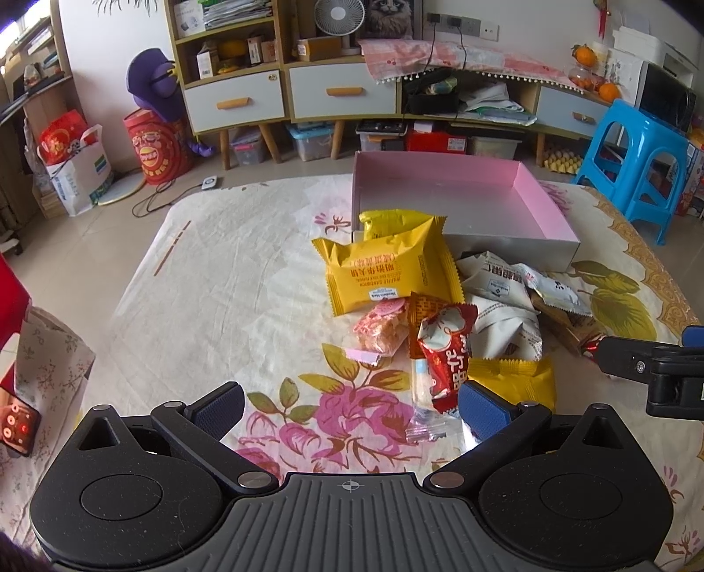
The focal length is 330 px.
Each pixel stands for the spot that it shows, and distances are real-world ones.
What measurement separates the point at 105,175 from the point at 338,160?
117.4 cm

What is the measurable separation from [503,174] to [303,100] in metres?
0.844

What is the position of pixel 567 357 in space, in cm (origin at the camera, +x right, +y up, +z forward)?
(19.8, -4.9, 25.4)

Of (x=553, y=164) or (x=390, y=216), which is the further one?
(x=553, y=164)

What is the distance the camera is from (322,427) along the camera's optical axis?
0.236 meters

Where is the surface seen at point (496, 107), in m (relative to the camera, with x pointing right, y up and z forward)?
(0.528, 0.729, 0.968)

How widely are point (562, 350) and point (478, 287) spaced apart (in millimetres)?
106

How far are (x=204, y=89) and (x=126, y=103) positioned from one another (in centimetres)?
60.7

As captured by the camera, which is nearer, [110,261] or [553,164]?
[110,261]

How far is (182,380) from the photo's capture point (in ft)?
0.866

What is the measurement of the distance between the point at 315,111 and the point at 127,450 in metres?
1.194

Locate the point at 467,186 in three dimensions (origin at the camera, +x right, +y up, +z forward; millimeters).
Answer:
(169, 173, 440)

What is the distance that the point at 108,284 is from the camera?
85.1 cm

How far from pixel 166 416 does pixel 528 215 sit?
0.459m

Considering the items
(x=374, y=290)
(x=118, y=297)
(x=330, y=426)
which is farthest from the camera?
(x=118, y=297)

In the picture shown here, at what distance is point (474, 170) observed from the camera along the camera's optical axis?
1.432 ft

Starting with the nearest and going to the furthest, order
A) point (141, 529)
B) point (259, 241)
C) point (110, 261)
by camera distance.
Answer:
1. point (141, 529)
2. point (259, 241)
3. point (110, 261)

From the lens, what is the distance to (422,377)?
0.231 meters

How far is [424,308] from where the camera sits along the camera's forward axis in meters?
0.242

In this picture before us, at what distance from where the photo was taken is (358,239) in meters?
0.306

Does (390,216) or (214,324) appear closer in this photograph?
(390,216)

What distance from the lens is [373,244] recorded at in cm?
25.7

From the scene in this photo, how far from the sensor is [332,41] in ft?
2.777
